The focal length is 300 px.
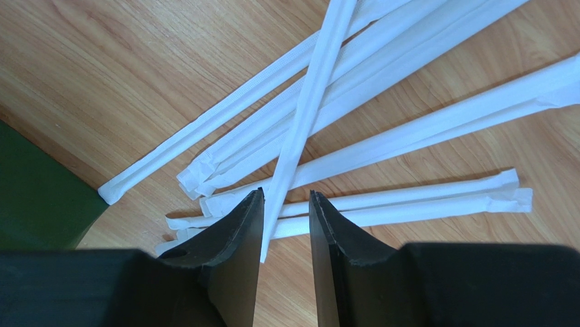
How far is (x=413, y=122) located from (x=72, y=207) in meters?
0.22

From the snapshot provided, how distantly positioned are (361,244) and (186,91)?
5.46 inches

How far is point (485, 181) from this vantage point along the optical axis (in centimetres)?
18.1

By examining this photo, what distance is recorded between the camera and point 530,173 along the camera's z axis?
0.593 feet

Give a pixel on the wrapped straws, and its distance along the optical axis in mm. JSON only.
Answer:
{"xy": [409, 129], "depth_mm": 169}

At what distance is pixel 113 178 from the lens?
205 millimetres

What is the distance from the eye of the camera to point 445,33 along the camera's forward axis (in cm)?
14.4

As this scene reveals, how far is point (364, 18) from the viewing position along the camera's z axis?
14.5cm

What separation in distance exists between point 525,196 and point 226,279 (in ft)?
0.63

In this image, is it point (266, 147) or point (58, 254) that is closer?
point (58, 254)

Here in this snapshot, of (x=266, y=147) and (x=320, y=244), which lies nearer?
(x=320, y=244)

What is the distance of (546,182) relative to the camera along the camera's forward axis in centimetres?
18.3

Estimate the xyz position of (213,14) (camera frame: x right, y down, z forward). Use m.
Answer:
(-0.039, -0.077, 0.151)

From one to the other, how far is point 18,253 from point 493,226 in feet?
0.79

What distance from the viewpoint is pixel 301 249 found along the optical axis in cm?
22.6

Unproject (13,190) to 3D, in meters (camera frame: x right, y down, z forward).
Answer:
(-0.166, 0.016, 0.173)

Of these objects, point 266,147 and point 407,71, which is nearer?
point 407,71

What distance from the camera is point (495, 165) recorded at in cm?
18.0
